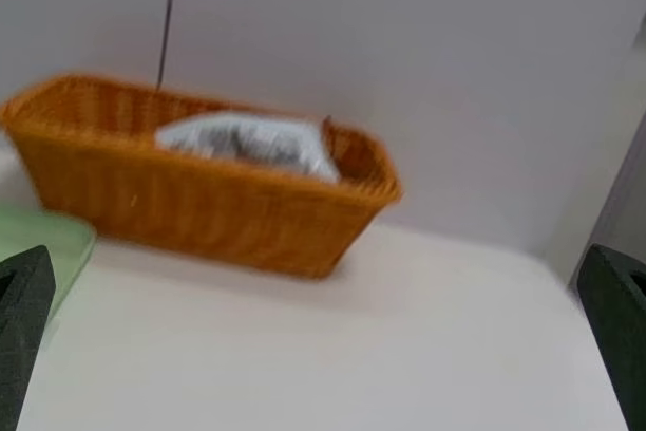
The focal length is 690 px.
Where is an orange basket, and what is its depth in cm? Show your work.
Pixel: (270, 220)
Edges: (10, 137), (378, 212)
Size in pixels = √((378 - 10)² + (212 - 137)²) = 376 px
True size ≈ 25.3 cm
Depth = focal length · true size / size in pixels = 690 · 25.3 / 376 = 46.4 cm
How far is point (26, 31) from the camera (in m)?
0.605
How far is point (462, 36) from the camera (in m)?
0.595
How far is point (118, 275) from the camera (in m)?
0.471
